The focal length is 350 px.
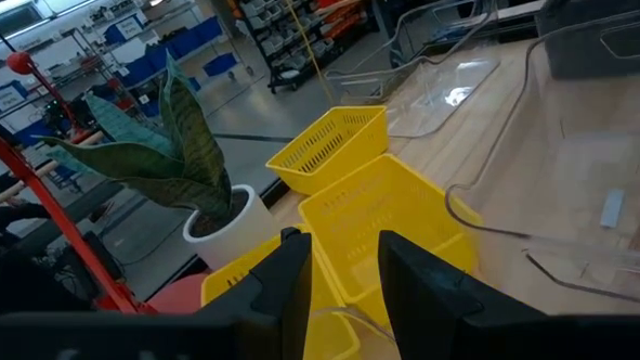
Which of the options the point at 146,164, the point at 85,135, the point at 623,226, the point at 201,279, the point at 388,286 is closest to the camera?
the point at 388,286

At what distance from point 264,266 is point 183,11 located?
207.32 inches

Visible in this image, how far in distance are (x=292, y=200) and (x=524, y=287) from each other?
1.028ft

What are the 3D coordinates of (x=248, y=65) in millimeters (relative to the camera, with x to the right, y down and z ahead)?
(-948, -1512, 4664)

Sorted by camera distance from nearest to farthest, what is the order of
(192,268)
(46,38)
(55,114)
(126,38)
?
(192,268), (55,114), (46,38), (126,38)

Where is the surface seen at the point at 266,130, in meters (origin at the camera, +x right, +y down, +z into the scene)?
(-0.512, -0.473, 3.391)

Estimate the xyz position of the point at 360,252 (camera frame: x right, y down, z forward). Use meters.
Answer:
(0.041, 0.074, 0.359)

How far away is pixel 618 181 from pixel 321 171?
0.922 feet

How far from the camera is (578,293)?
0.237 metres

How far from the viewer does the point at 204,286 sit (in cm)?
32.1

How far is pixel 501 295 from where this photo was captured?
0.066 metres

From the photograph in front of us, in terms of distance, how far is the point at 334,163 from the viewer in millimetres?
430

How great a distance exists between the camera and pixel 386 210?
1.208 ft

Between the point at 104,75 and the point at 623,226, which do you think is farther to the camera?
the point at 104,75

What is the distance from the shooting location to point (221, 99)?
4.911m

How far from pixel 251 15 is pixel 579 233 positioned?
3.995m

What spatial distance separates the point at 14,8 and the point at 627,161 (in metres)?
5.094

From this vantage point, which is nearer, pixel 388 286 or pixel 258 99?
pixel 388 286

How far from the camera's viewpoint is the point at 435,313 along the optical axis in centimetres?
6.7

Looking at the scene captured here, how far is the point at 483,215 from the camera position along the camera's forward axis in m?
0.328

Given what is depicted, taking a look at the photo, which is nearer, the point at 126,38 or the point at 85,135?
the point at 85,135

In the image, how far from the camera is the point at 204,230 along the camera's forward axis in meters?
0.392

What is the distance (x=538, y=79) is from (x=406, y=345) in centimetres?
51.1
